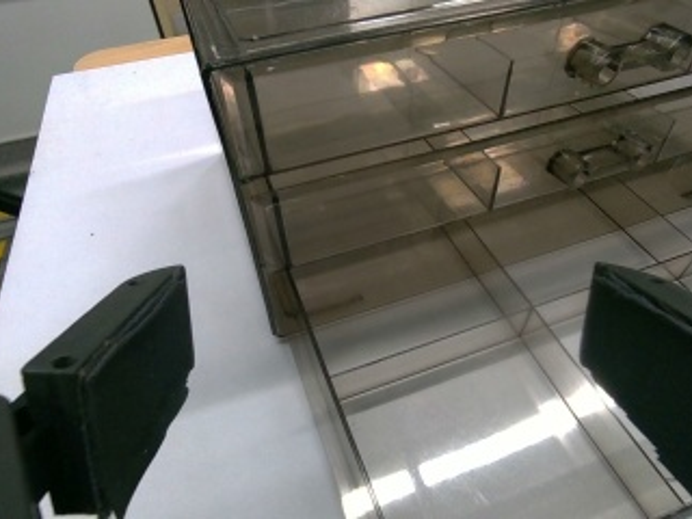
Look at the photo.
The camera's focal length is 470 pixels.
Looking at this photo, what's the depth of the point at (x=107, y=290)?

0.198 meters

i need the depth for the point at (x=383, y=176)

0.140 meters

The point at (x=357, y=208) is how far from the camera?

0.144 meters

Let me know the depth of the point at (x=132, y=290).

0.084 meters

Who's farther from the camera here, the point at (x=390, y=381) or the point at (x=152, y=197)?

the point at (x=152, y=197)

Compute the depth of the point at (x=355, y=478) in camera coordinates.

0.142 meters

